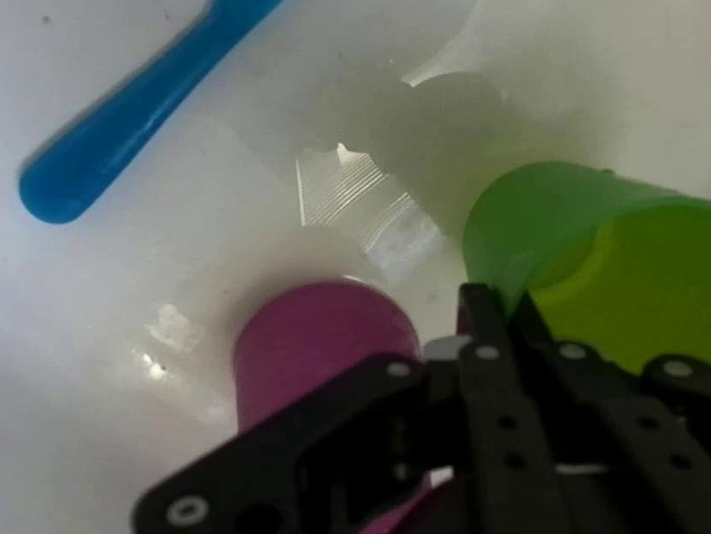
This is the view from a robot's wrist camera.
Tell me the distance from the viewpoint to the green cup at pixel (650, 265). It's roughly 19 centimetres from the lens.
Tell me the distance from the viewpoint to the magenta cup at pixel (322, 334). It's roughly 22 centimetres from the lens.
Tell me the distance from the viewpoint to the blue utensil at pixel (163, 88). It's roughly 21 centimetres from the lens.
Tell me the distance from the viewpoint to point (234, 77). It's roughly 21 centimetres from the lens.
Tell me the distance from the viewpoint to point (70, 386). It's roughly 24 centimetres from the lens.
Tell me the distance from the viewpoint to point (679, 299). It's roughly 18 centimetres from the lens.
